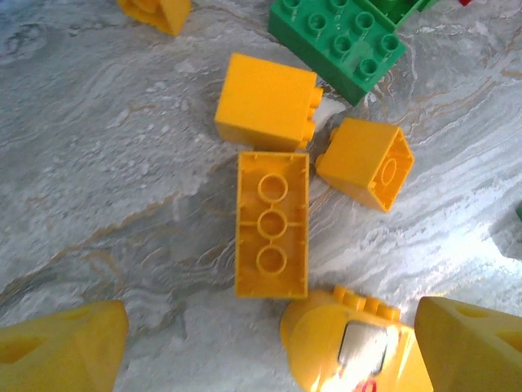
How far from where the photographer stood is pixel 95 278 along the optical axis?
0.16 metres

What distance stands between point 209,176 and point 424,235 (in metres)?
0.12

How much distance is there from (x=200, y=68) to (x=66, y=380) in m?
0.15

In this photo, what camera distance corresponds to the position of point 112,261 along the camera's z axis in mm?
159

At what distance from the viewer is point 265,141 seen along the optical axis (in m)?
0.15

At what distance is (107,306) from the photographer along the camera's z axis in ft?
0.28

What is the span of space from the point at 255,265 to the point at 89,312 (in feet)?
0.24

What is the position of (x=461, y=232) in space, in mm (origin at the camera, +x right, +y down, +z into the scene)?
(105, 19, 168)

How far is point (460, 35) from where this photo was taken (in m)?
0.18

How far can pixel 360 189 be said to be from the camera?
14.3cm

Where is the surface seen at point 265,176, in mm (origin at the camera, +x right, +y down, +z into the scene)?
(0, -9, 144)

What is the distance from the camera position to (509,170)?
0.566 feet

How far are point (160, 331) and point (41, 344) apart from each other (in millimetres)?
98

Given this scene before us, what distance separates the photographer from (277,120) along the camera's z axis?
13.7cm
